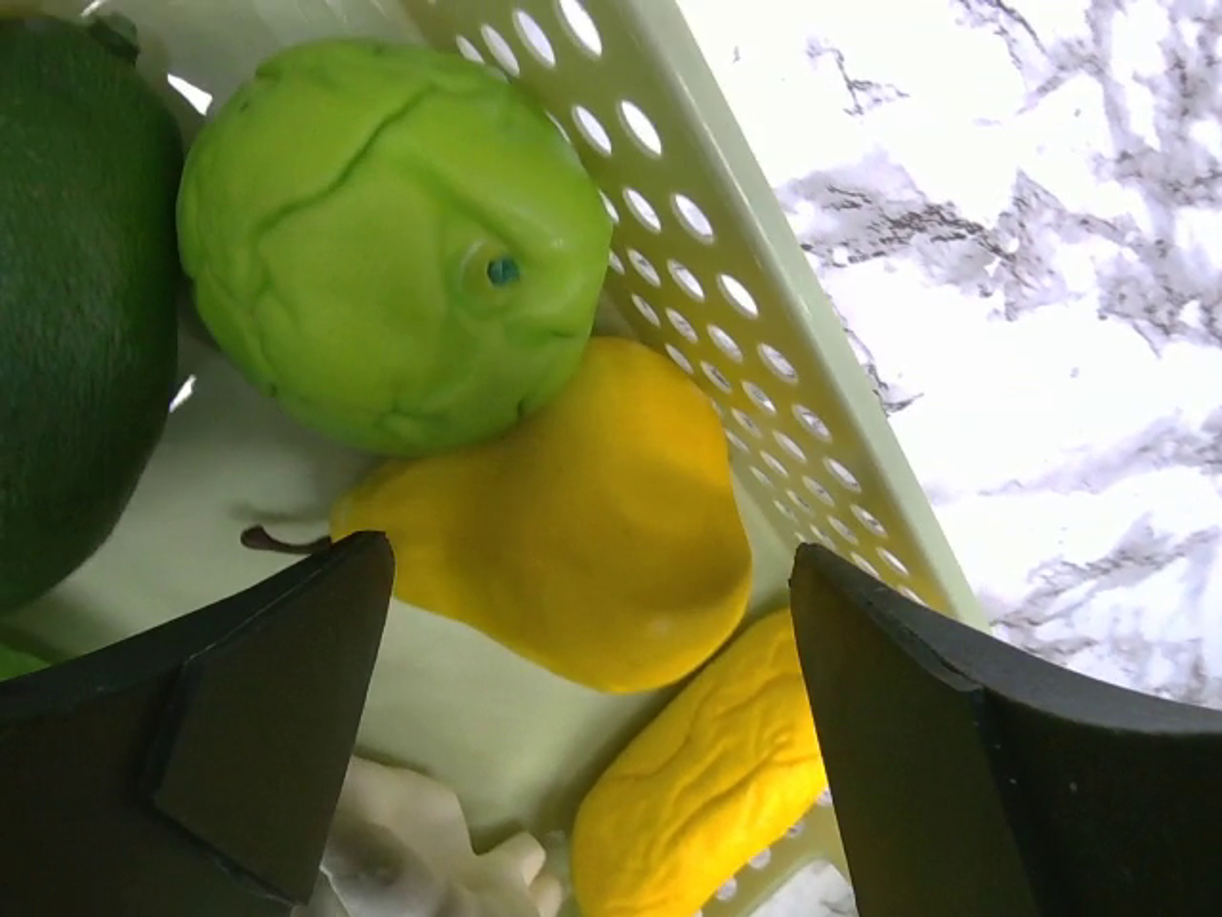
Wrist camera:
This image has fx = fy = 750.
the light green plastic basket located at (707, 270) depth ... 11.9 centimetres
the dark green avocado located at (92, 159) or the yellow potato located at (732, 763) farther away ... the yellow potato
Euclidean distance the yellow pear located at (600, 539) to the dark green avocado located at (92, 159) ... 9.6 centimetres
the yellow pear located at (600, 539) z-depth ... 13.7 centimetres
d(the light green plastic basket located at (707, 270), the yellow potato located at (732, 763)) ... 15.2 centimetres
